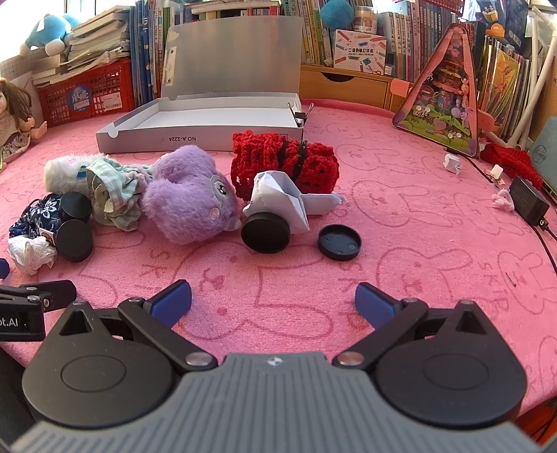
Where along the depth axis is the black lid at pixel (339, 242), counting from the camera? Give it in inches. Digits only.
7.5

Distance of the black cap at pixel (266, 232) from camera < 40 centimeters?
yes

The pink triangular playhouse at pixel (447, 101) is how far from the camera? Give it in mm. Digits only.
365

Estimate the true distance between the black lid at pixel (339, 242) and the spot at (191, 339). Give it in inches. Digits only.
4.9

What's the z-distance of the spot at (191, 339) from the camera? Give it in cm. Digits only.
12.9

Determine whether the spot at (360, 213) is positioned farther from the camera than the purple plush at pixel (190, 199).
yes

